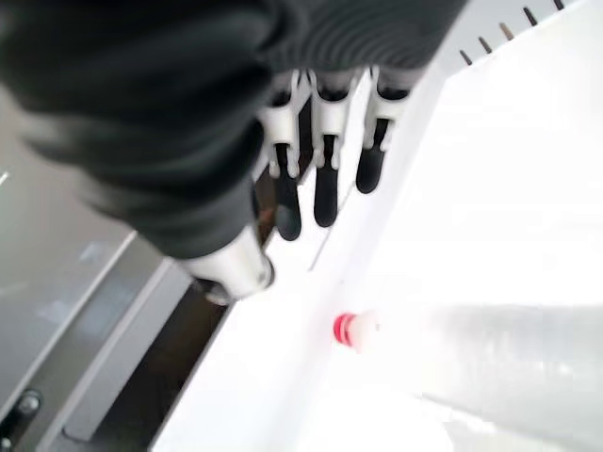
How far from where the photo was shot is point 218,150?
5.5 centimetres

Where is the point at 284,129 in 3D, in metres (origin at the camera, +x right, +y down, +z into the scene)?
(-0.002, -0.046, 0.124)

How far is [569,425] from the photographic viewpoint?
12.8 centimetres

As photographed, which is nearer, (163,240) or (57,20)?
(57,20)

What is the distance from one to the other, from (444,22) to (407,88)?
0.060 meters

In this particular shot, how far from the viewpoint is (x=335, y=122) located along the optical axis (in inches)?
4.95

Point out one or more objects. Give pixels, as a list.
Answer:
- clear red-capped bottle [490, 353]

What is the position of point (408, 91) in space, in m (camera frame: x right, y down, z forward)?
(0.055, -0.067, 0.135)

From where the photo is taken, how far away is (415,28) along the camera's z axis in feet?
0.285

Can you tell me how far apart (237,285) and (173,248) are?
0.027 m

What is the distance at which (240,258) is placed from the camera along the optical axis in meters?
0.081

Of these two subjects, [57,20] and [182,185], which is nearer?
[57,20]

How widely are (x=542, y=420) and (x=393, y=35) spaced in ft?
0.575

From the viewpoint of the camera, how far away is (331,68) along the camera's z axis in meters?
0.091

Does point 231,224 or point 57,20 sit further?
point 231,224

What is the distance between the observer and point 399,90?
0.461 feet

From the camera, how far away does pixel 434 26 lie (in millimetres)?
86

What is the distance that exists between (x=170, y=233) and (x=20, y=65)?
3.5cm
